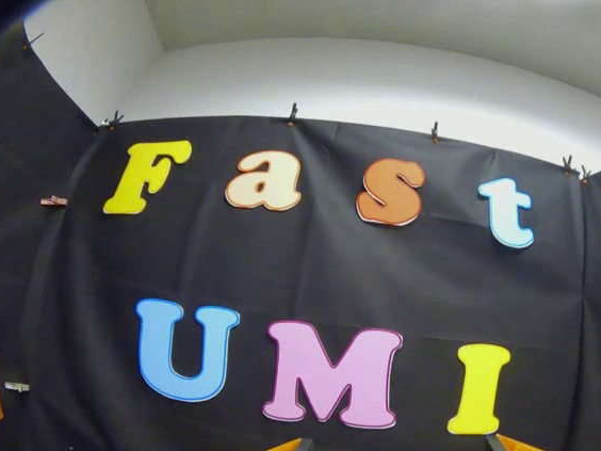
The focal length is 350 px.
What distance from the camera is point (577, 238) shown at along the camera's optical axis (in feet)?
2.95

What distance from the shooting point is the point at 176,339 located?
89.8 cm

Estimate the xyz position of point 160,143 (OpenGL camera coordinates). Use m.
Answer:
(-0.550, 0.369, -1.203)

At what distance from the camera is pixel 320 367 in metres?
0.82

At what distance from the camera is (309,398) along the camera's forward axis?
2.597 feet

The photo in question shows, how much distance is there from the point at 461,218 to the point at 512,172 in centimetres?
31.5

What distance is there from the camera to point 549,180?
998 millimetres

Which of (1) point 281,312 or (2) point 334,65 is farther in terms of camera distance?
(2) point 334,65

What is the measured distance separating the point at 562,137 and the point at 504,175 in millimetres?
607

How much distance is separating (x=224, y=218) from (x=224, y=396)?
581mm

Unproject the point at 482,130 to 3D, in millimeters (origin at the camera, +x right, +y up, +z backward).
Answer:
(722, 493, -1261)

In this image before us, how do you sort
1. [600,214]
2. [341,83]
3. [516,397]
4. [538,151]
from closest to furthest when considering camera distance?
[516,397] → [600,214] → [538,151] → [341,83]

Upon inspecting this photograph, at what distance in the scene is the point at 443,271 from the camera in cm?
89.9

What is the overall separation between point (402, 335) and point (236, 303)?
1.541 feet

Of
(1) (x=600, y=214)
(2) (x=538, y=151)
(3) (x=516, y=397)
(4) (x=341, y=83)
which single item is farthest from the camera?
(4) (x=341, y=83)

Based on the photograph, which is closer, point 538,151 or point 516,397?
point 516,397

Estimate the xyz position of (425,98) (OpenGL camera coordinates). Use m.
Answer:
(0.504, 0.667, -1.371)

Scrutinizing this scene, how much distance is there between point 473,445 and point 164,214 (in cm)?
122.6

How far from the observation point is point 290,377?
2.697 feet

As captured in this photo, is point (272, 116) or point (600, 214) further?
point (272, 116)

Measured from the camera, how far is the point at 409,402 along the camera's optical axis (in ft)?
2.47

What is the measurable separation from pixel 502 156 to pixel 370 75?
0.78 meters

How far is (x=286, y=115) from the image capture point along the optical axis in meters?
1.34
